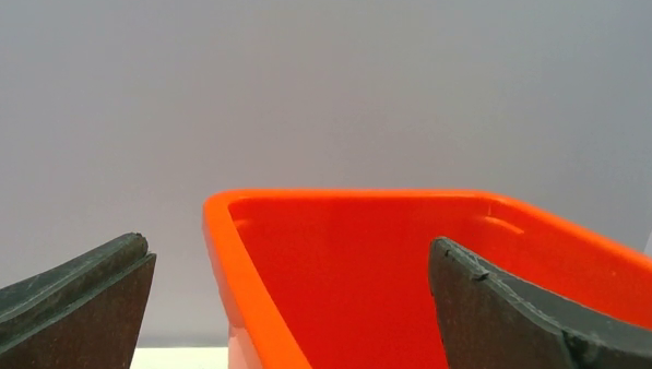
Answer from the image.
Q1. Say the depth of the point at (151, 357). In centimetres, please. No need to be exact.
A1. 73cm or so.

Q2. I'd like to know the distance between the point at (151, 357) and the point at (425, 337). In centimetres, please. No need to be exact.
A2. It comes to 47cm.

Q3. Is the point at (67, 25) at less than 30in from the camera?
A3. yes

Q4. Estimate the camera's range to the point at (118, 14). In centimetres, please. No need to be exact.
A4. It's 60cm away.

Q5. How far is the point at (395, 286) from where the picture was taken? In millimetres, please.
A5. I'd estimate 442mm.

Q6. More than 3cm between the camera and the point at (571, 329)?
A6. yes

